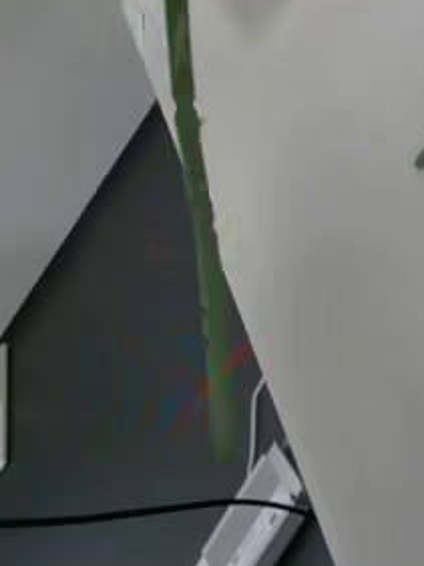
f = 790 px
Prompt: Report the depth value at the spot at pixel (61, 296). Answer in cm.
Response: 296.2

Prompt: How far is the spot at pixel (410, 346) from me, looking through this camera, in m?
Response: 0.406

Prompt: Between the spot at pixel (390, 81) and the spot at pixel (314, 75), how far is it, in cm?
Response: 8.7

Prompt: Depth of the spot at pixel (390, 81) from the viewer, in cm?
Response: 48.3

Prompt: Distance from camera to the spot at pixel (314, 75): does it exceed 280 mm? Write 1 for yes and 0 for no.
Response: 1

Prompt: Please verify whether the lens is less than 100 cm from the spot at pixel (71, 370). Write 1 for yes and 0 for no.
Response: 0

